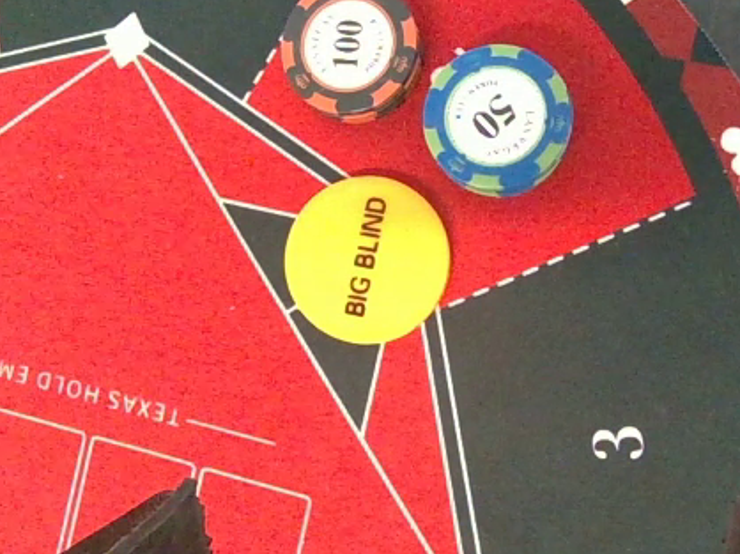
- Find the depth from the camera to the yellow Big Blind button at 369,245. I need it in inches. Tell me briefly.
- Around 7.8 in.
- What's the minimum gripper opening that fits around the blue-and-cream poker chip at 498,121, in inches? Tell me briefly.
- 1.6 in
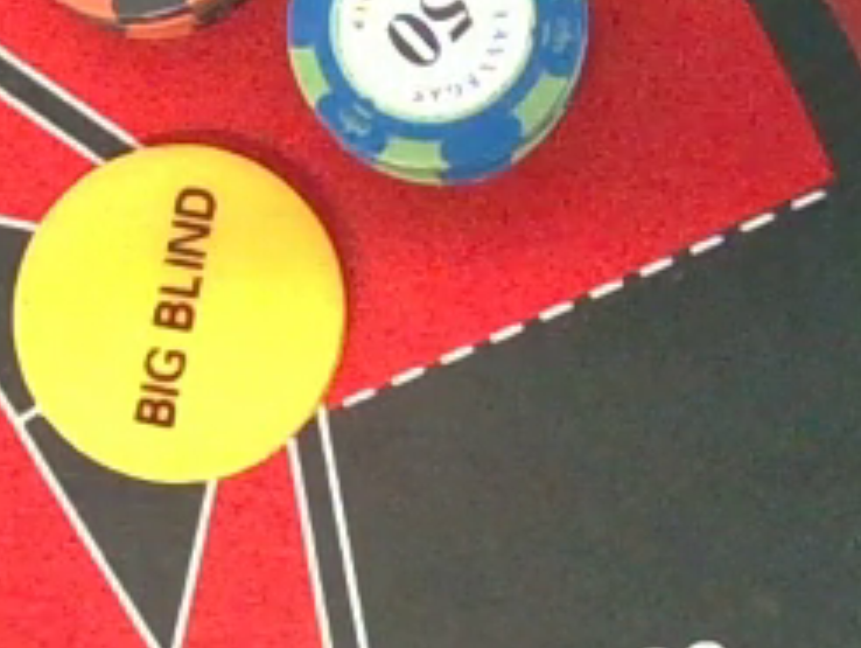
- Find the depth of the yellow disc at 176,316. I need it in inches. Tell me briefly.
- Around 7.7 in.
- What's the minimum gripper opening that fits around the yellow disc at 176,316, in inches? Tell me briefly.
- 1.9 in
